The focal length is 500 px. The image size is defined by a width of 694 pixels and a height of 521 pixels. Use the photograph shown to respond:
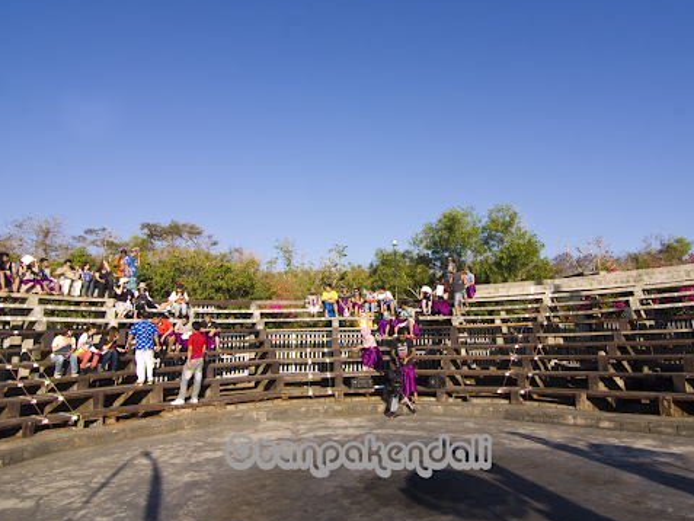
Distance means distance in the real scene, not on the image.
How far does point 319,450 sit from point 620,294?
45.3 ft

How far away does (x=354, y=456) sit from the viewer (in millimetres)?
8492

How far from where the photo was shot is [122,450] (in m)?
9.62

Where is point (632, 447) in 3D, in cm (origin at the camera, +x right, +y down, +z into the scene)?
(482, 315, 839)

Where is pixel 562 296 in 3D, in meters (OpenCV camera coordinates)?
(7.54, 1.25, 17.31)

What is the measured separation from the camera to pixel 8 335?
12231 millimetres

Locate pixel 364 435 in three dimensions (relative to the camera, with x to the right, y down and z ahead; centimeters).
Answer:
(36, 341, 994)

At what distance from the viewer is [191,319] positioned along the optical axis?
16.0 meters

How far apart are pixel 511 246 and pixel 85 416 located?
35.3m

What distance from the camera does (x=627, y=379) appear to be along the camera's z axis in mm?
12240

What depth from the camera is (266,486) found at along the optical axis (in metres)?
7.07

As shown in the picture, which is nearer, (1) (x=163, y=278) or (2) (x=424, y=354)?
(2) (x=424, y=354)

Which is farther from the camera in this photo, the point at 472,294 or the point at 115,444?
the point at 472,294

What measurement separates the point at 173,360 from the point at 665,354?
1237 cm

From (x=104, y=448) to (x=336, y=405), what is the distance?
5301 mm

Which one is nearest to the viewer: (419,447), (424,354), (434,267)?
(419,447)

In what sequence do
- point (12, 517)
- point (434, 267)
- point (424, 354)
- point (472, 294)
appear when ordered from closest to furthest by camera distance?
point (12, 517) → point (424, 354) → point (472, 294) → point (434, 267)

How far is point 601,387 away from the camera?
11733 mm

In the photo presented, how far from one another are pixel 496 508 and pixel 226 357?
10.7m

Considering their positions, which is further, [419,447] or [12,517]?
[419,447]

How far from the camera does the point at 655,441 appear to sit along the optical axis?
8.72 metres

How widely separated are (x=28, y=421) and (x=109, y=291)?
7.65 meters

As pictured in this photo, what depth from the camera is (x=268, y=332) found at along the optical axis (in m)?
15.6
